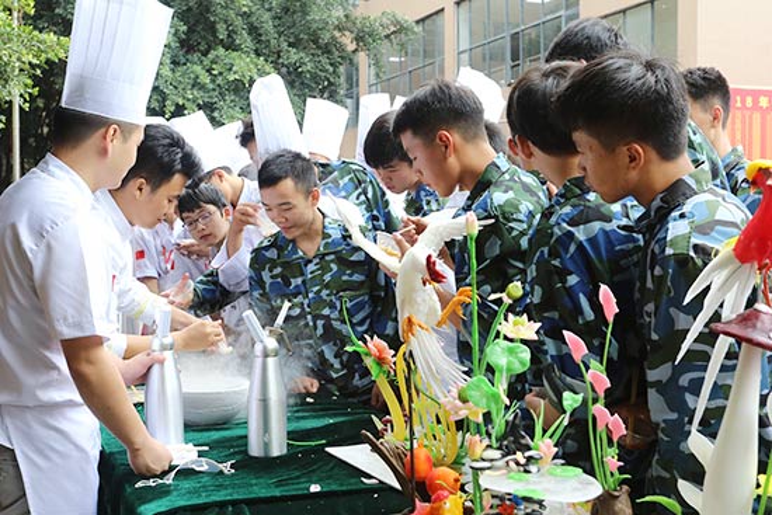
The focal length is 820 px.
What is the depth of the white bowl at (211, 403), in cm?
182.8
